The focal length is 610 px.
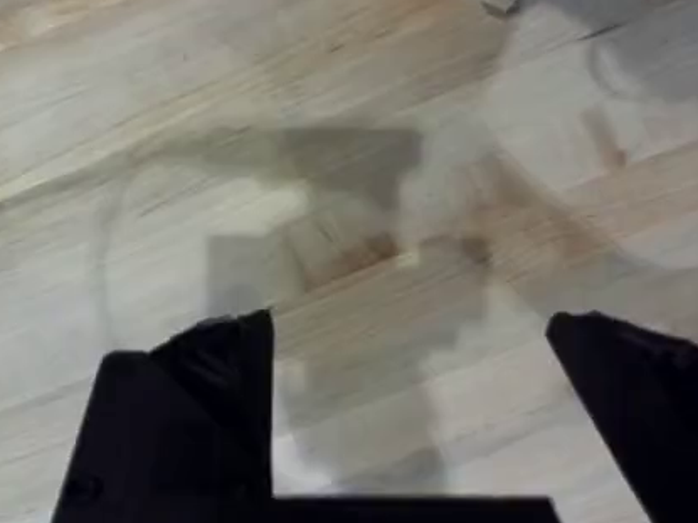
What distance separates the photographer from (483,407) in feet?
1.477

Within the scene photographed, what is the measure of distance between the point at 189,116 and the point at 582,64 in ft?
0.878

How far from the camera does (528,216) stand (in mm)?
443

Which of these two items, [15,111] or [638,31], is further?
[638,31]

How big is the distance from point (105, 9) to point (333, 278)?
0.240 m

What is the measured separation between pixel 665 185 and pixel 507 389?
0.577 ft

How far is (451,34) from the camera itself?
428 millimetres

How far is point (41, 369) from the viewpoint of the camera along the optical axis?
414 mm

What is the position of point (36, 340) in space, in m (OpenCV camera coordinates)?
(-0.223, 0.056, 0.412)

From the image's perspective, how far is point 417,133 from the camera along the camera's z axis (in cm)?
43.0

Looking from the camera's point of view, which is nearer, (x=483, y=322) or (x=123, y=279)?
(x=123, y=279)

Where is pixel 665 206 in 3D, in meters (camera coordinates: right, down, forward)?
(0.215, -0.038, 0.453)

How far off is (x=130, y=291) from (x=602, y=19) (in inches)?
14.56

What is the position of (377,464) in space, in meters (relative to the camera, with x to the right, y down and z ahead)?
(0.020, 0.148, 0.445)

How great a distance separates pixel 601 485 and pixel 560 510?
0.034 meters

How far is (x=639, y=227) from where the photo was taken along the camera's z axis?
0.452 metres

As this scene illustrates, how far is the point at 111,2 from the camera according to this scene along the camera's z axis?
40.1cm

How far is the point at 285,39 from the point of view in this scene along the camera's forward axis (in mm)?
416

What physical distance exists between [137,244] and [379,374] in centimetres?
19.4

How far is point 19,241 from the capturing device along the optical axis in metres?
0.406
